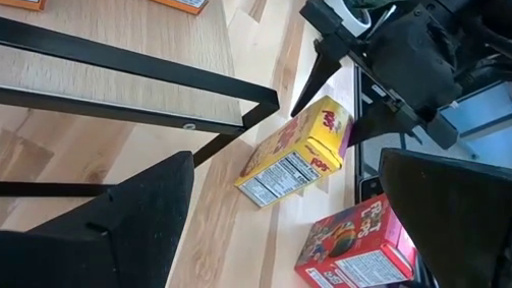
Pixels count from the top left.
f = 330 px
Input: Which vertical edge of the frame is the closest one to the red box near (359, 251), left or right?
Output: Right
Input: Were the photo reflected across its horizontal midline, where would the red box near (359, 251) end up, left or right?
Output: Right
